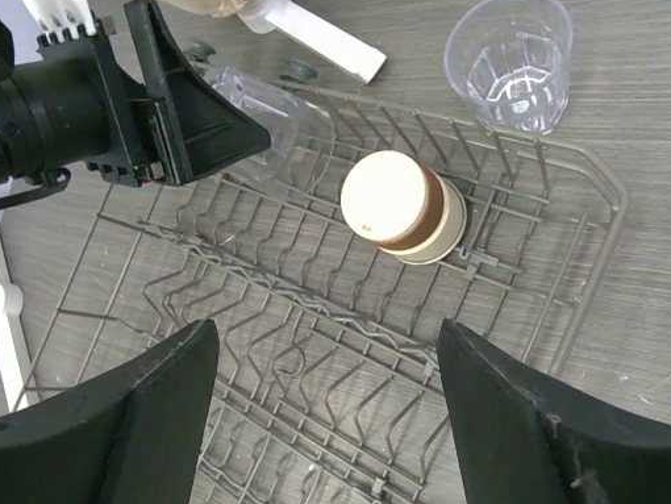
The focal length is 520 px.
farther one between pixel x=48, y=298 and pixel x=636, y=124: pixel x=48, y=298
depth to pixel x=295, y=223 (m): 0.507
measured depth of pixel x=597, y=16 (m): 0.414
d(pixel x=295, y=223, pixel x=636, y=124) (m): 0.297
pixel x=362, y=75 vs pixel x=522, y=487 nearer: pixel x=522, y=487
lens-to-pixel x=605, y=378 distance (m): 0.358
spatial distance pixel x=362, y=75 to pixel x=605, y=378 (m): 0.324
